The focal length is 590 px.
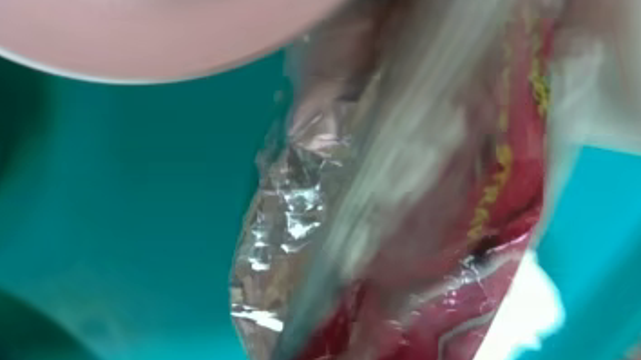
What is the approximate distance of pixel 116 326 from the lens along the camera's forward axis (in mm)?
179

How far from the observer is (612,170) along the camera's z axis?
18.8cm

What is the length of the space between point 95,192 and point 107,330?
0.151ft

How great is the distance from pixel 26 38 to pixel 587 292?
0.182 metres

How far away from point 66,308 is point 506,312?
0.463 ft

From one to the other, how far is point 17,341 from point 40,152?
0.063m

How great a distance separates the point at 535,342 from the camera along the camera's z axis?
20.2 centimetres

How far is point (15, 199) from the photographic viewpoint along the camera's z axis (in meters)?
0.163

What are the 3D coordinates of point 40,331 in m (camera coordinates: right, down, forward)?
(-0.089, 0.048, 0.176)

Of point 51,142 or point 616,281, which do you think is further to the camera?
point 616,281

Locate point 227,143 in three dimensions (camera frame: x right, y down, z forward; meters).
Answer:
(-0.027, -0.010, 0.168)

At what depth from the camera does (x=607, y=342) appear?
19.3 centimetres

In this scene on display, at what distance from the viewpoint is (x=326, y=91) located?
0.157 metres

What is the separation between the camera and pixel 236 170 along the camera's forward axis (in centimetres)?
17.1

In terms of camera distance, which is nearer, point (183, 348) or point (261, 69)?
point (261, 69)

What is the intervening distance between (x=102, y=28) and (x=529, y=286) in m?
0.149

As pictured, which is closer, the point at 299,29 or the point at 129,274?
the point at 299,29

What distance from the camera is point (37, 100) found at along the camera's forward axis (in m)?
0.156

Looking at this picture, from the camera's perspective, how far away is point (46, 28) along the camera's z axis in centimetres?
12.1

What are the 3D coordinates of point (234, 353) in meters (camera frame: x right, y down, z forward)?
(-0.028, 0.057, 0.188)

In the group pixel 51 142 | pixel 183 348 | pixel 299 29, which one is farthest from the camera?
pixel 183 348

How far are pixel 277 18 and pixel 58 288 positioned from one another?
0.111 metres

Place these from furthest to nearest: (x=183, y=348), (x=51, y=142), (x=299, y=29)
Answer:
(x=183, y=348), (x=51, y=142), (x=299, y=29)
